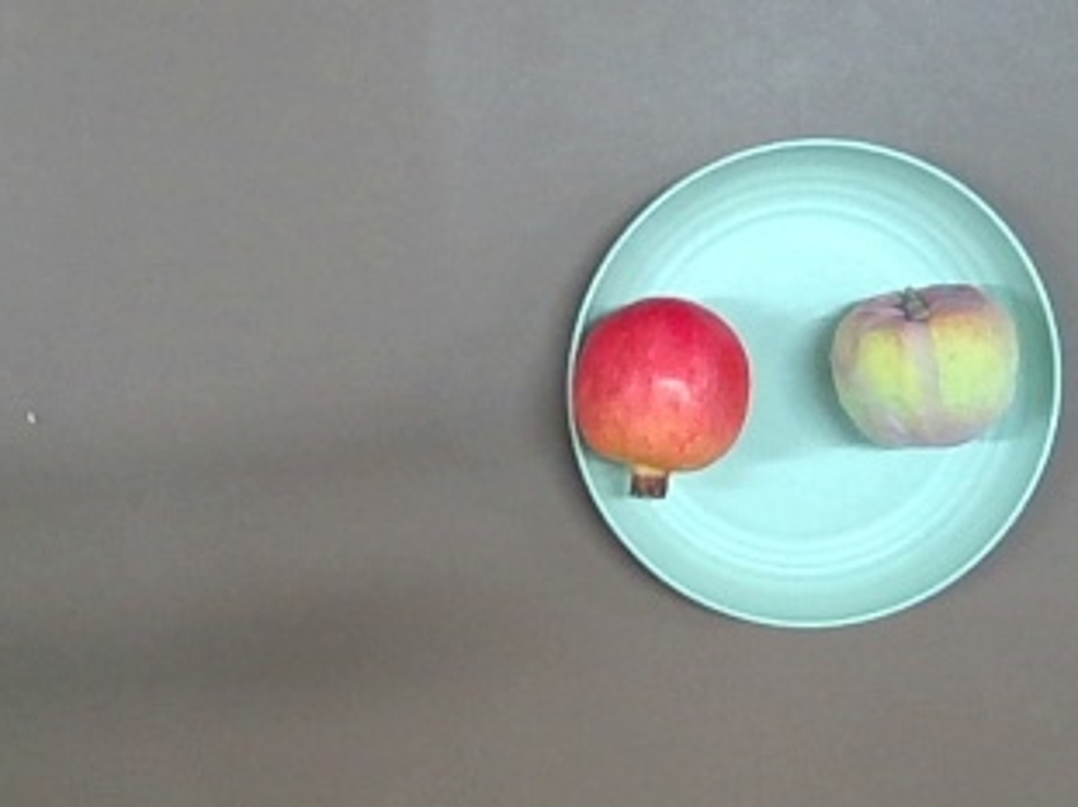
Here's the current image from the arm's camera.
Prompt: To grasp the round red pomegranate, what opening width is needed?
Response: 3.1 inches.

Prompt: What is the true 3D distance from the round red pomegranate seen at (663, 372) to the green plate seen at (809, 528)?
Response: 5.2 inches.

